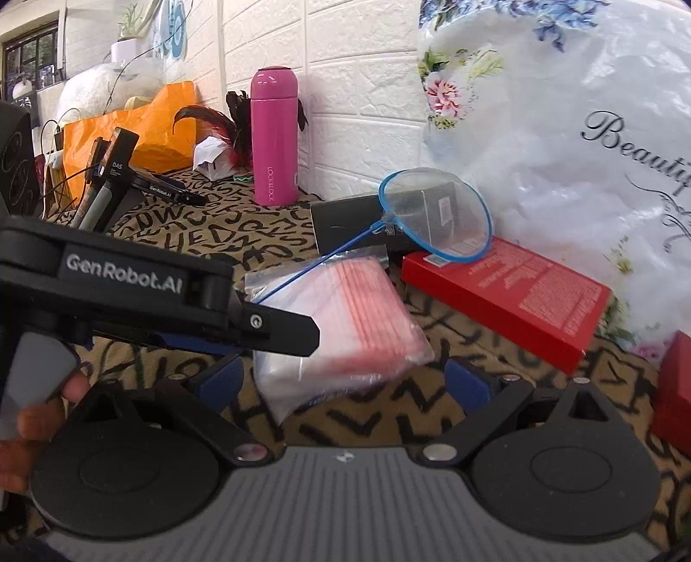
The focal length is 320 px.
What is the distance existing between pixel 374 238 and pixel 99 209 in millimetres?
427

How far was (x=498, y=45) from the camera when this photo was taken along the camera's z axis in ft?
0.588

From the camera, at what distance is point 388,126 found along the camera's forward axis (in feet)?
1.070

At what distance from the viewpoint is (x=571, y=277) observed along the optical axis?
0.200m

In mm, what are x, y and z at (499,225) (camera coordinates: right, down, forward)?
(135, -52, 261)

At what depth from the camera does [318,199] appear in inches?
18.11

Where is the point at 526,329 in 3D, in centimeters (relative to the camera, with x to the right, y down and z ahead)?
(10.3, 2.7, 16.3)

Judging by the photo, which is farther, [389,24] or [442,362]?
[389,24]

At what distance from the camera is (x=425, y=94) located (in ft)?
0.896

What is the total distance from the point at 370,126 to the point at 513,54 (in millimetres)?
198

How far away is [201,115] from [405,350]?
0.521 metres

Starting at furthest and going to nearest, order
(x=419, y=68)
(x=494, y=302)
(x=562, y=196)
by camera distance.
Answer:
(x=419, y=68)
(x=562, y=196)
(x=494, y=302)

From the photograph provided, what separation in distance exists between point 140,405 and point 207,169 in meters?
0.580

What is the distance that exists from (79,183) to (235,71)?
18.36 inches

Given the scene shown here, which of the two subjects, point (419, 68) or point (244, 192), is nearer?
point (419, 68)

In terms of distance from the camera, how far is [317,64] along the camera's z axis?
365mm

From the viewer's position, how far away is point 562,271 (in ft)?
0.687

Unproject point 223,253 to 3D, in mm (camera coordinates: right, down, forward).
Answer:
(-120, -29, 297)

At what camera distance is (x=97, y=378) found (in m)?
0.172

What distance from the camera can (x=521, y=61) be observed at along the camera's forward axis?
0.173 m

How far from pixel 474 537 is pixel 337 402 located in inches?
5.36

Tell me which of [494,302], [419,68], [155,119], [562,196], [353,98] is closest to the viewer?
[494,302]

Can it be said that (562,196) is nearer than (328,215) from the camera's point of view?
Yes
